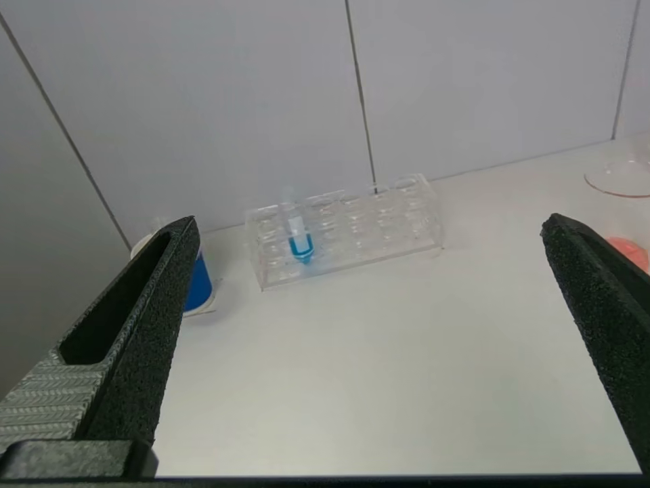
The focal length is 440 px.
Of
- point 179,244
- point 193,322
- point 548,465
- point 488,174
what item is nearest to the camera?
point 179,244

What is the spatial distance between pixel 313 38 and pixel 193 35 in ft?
0.502

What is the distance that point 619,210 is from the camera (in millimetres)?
539

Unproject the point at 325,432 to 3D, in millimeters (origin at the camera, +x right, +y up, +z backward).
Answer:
(1, -164, -381)

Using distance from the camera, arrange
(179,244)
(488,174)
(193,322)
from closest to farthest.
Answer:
(179,244), (193,322), (488,174)

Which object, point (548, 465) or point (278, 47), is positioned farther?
point (278, 47)

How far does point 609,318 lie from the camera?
0.290ft

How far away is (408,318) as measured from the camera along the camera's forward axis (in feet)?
1.538

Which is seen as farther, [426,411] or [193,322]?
[193,322]

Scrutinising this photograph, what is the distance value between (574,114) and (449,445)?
0.564 metres

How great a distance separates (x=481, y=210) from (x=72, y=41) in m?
0.576

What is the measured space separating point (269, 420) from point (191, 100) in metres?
0.431

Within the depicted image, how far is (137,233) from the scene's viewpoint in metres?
0.725

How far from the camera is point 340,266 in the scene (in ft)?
1.858

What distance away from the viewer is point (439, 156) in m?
0.685

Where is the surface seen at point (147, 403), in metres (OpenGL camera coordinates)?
(-0.036, -0.032, -0.089)

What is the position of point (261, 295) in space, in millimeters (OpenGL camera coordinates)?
(-80, -66, -559)

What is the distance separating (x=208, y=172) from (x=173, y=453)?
15.88 inches

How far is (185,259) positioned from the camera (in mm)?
113

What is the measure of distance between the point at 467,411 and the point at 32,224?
0.702 metres

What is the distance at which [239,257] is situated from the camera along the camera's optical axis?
0.644m

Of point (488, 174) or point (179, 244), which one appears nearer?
point (179, 244)

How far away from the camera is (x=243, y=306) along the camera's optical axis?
0.548 m
